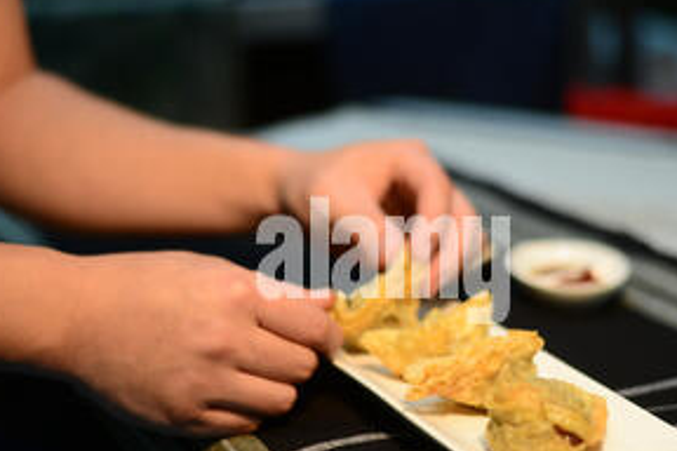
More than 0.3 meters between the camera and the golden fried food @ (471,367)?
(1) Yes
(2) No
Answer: (1) Yes
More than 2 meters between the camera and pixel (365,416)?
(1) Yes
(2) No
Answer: (2) No
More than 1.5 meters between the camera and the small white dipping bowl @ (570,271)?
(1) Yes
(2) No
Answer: (2) No
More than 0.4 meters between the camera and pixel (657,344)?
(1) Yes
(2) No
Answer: (1) Yes
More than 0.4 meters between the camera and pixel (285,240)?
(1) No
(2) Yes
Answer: (2) Yes
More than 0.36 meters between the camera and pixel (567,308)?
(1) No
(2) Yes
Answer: (2) Yes
